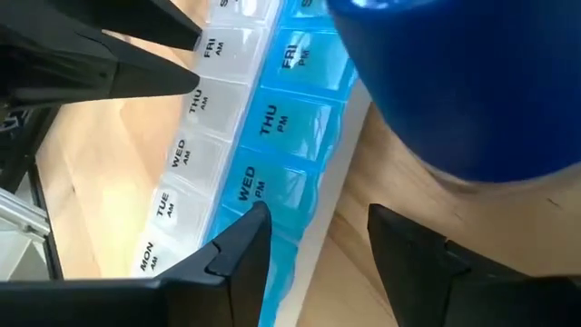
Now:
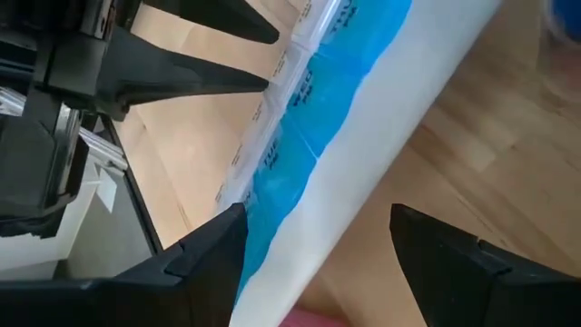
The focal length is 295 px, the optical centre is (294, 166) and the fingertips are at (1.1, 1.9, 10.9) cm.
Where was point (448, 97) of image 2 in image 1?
[352, 179]
